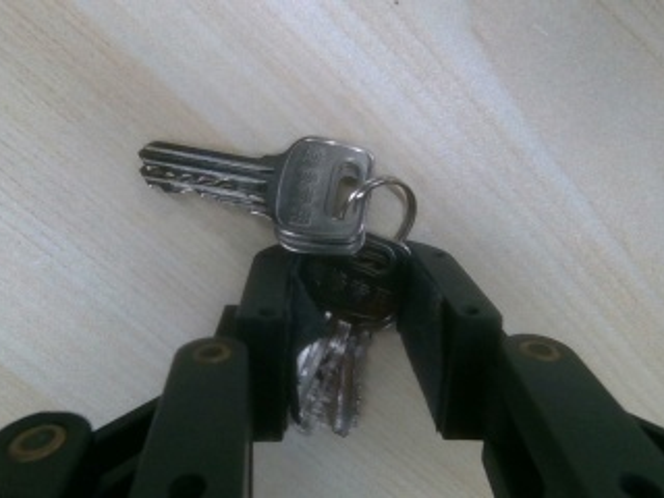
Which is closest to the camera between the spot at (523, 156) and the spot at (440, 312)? spot at (440, 312)
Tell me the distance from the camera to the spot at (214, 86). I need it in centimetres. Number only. 9.3
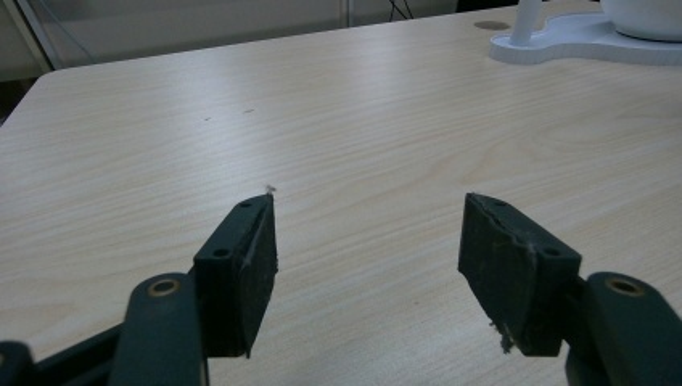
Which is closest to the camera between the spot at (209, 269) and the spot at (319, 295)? spot at (209, 269)
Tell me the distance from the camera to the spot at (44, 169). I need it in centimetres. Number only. 21.9
